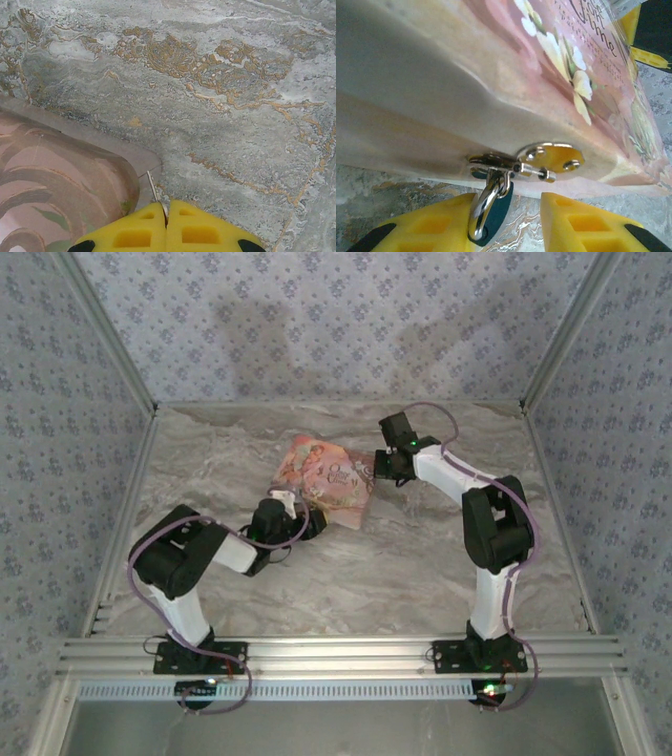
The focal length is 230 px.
The estimated distance from the marble-patterned tabletop @ x=239, y=102 to pixel x=229, y=93 is 1.0 cm.
The distance from the camera to the pink box @ x=44, y=192 is 9.4 cm.
The camera is separated from pixel x=324, y=34 by 15.0 cm.
Seen from the camera, the marble-patterned tabletop @ x=239, y=102 lies at a depth of 15.6 cm.
In terms of distance to the camera, between pixel x=138, y=212 and pixel x=199, y=157 the larger belongs to pixel x=199, y=157.
In this image, the depth of pixel x=220, y=2 is roughly 16.1 cm.
The z-distance from the camera to pixel x=108, y=63 is 17.0 cm.
The distance separating pixel x=108, y=63 and the pink box @ x=44, y=192 is roughly 10.7 cm.
